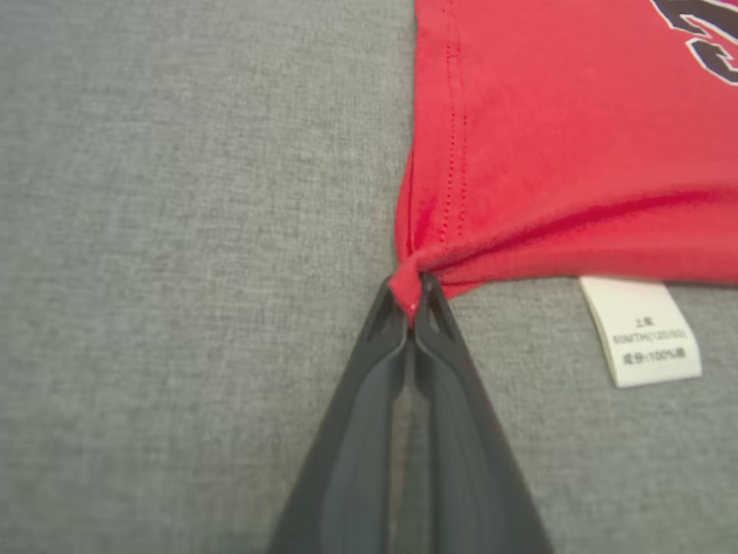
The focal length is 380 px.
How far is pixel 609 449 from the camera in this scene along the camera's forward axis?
0.278 ft

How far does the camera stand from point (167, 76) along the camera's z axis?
12.1cm

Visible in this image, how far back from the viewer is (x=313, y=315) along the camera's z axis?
92 millimetres

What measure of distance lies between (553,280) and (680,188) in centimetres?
5.9

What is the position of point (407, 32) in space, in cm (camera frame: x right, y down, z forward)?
(1.6, -9.9, 14.6)

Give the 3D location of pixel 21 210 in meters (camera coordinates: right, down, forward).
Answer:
(-0.087, -0.017, 0.097)

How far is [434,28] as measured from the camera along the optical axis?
0.15 meters

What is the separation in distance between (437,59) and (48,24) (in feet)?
0.46

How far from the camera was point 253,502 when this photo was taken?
0.253ft

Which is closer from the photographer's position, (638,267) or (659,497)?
(659,497)

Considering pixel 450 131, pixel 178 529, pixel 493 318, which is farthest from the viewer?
pixel 450 131

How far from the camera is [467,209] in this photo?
109 millimetres

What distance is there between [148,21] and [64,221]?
3.43 inches

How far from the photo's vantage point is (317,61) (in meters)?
0.13

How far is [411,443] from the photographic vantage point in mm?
83

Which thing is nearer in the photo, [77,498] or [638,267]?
[77,498]

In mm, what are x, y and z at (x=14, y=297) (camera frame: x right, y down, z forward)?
(-80, 5, 88)

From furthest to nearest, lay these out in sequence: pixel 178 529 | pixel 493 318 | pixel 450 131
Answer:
pixel 450 131 > pixel 493 318 > pixel 178 529

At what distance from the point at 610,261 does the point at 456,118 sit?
0.07 m

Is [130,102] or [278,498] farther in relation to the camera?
[130,102]

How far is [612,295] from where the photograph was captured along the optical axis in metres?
0.10

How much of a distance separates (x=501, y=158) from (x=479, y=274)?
0.04 m
